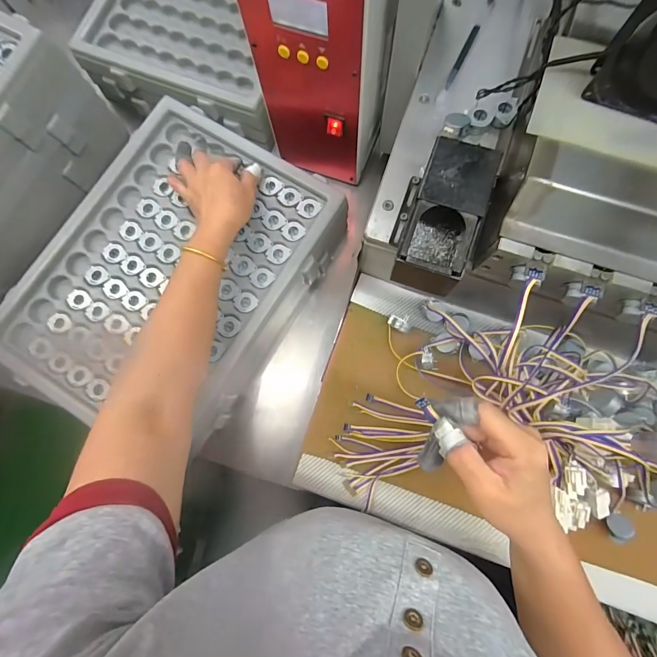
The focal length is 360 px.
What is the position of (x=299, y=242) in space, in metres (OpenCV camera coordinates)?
(-0.035, -0.106, 0.445)

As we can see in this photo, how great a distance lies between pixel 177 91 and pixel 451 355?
19.88 inches

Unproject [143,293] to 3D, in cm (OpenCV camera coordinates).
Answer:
(-22.9, -4.3, 44.9)

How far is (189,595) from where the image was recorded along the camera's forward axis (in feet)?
0.638

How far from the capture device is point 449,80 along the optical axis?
1.226ft

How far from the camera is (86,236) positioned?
0.469 metres

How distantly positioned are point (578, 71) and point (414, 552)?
0.378m

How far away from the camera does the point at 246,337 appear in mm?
420

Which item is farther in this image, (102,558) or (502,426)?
(502,426)

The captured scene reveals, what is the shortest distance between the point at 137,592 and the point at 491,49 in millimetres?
555

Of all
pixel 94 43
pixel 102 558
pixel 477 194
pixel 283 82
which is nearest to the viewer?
pixel 102 558

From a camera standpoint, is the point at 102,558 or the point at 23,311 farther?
the point at 23,311

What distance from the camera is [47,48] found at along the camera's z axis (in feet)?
1.333

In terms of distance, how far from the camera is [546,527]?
0.244 m

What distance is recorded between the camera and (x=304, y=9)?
30.6cm

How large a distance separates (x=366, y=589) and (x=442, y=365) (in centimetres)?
26.5

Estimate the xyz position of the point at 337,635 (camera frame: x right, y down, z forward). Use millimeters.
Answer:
(5, 169, 200)

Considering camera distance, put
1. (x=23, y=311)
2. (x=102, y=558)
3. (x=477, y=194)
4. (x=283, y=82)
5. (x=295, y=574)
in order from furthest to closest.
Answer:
(x=23, y=311) → (x=283, y=82) → (x=477, y=194) → (x=295, y=574) → (x=102, y=558)

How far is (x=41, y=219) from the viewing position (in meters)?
0.499

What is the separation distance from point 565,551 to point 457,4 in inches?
20.90

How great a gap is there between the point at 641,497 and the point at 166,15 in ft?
2.891

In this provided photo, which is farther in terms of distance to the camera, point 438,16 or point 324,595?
point 438,16

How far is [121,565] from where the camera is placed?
0.675ft
